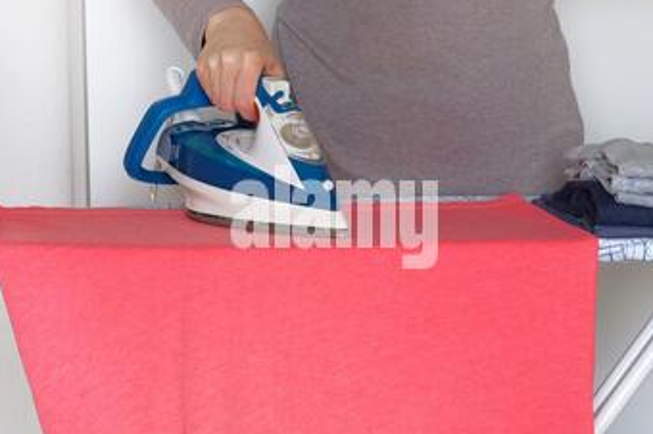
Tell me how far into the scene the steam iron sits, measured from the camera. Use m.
2.41 metres
